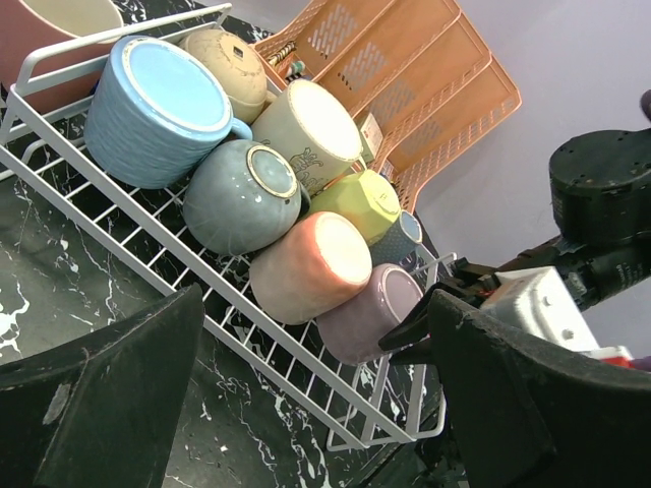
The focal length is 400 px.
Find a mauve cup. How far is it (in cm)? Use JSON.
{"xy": [351, 329], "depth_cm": 39.4}
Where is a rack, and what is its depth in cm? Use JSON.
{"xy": [349, 390], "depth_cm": 32.1}
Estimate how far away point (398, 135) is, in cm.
69.2
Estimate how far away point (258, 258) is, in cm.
38.2
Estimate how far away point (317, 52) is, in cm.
72.2
